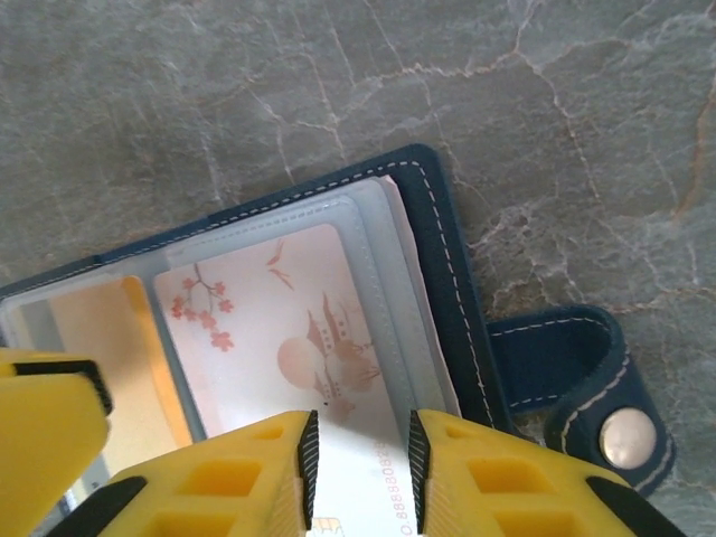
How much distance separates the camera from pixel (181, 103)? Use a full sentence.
Seen from the camera, pixel (181, 103) lies at a depth of 11.1 cm.

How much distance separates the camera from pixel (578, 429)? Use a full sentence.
Seen from the camera, pixel (578, 429) lies at a depth of 7.0 cm.

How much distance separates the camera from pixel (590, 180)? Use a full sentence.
Seen from the camera, pixel (590, 180) lies at a depth of 8.4 cm.

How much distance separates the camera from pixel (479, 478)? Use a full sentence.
Seen from the camera, pixel (479, 478) lies at a depth of 7.0 cm.

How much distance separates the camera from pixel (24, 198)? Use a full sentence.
Seen from the camera, pixel (24, 198) lies at a depth of 13.6 cm.

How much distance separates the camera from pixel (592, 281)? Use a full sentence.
Seen from the camera, pixel (592, 281) lies at a depth of 8.7 cm.

